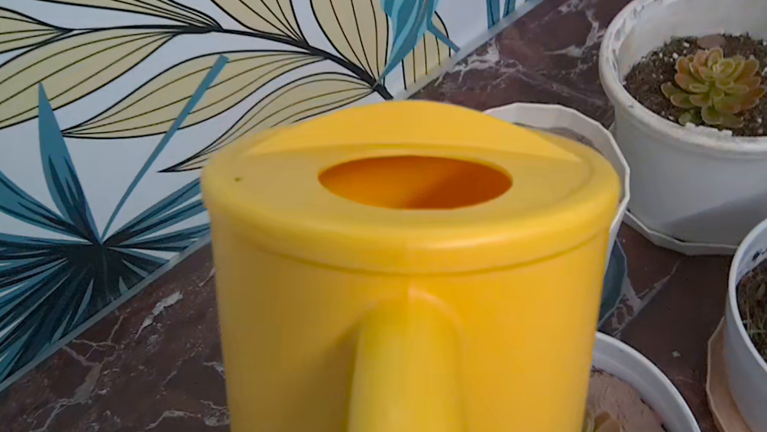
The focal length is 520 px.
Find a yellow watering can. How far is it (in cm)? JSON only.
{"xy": [415, 225], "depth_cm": 8.3}
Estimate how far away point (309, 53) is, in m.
0.559
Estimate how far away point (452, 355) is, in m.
0.075
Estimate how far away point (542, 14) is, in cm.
64.6
